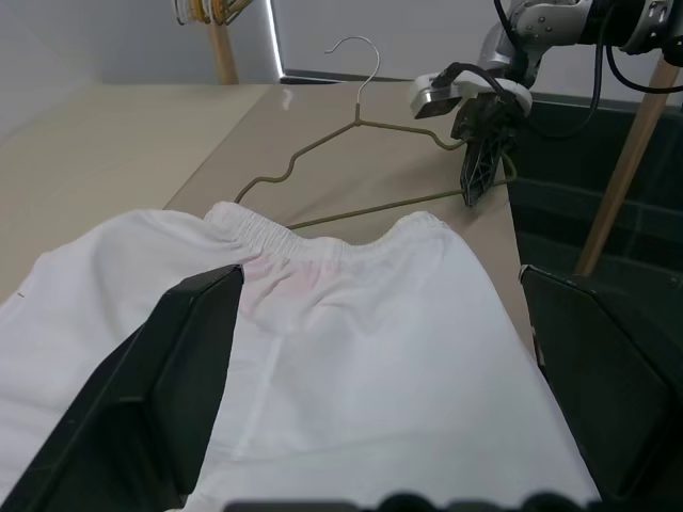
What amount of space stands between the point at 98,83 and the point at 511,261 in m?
0.870

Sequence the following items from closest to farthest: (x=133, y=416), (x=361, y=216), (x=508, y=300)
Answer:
(x=133, y=416) < (x=508, y=300) < (x=361, y=216)

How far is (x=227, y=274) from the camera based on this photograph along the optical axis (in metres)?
0.092

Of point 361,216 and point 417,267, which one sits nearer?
point 417,267

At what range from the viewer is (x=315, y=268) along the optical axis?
35.7 cm

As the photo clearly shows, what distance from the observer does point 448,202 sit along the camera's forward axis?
0.447 meters

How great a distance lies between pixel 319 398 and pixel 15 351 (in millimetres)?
230

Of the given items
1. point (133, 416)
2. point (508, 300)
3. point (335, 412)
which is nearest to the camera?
point (133, 416)

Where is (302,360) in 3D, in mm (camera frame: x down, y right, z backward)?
(71, -25, -291)

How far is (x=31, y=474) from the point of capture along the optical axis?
0.053 meters

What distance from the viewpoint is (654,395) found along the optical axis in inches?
2.38

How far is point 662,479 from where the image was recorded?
2.47 inches

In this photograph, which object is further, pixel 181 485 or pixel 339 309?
pixel 339 309

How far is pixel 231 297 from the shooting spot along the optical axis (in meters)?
0.094

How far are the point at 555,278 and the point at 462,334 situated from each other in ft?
0.699

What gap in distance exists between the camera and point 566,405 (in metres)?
0.083

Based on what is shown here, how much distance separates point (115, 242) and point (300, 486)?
0.767 feet

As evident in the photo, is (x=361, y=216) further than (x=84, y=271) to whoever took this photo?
Yes

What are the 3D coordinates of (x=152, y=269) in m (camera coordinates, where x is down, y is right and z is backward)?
(0.010, -0.154, -0.346)

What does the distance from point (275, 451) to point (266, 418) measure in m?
0.022

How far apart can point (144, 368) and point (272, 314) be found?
0.263 metres

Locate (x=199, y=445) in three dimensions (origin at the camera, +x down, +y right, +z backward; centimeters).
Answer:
(3.4, -2.5, -7.5)

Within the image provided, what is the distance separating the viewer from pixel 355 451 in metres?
0.245
